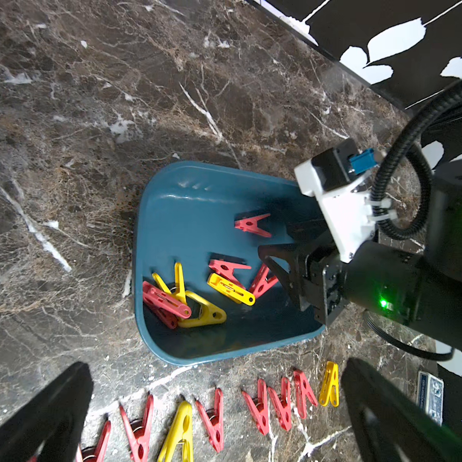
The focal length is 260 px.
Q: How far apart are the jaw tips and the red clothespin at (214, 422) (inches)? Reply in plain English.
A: About 9.4 inches.
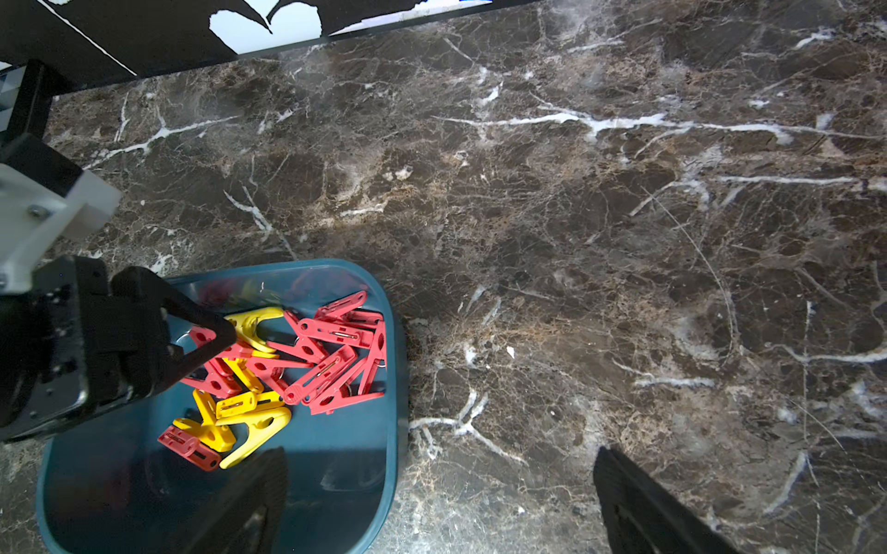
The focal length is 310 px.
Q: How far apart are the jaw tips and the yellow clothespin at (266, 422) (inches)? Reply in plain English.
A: About 8.2 inches.
